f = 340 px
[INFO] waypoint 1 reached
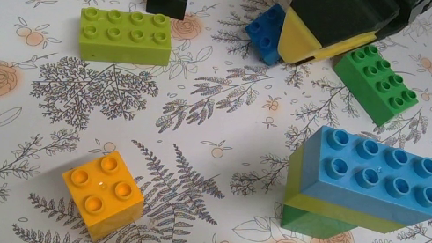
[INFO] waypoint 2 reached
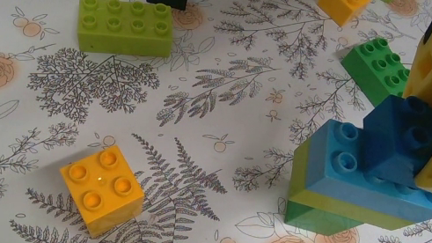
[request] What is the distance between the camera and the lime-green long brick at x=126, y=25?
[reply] 23.5 centimetres.
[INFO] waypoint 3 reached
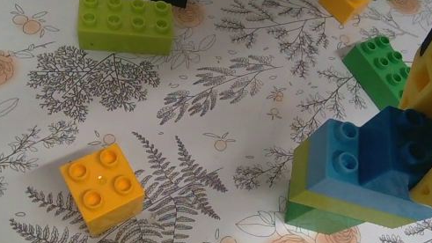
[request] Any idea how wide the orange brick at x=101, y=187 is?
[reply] About 3.1 centimetres across.
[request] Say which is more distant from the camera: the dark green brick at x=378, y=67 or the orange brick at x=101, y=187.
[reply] The dark green brick, I'd say.
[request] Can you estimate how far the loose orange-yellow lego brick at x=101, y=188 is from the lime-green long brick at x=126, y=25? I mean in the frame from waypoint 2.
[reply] 12.8 centimetres
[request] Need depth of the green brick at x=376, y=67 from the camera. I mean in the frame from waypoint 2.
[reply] Estimated at 26.3 centimetres.
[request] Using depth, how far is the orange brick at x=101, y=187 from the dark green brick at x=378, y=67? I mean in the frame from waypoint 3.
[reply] Best guess: 22.8 centimetres.
